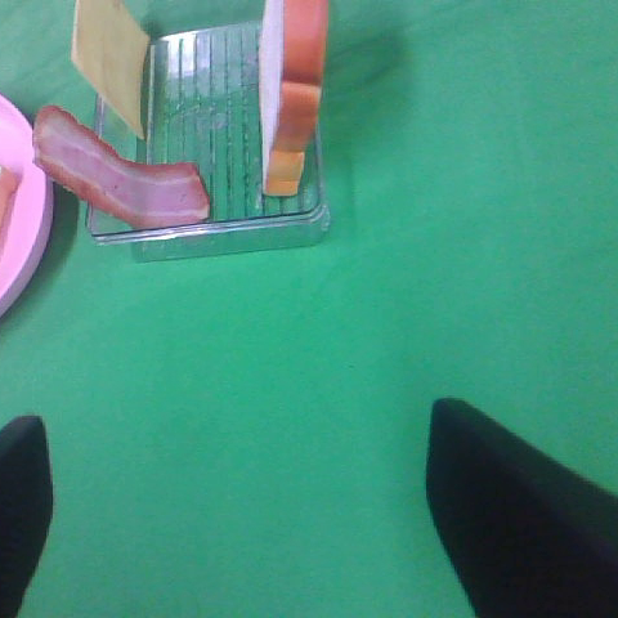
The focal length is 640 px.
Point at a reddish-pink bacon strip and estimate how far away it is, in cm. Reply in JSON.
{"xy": [148, 196], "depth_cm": 38.0}
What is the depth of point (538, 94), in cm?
37.1
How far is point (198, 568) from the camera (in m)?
0.327
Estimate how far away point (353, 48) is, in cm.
41.4
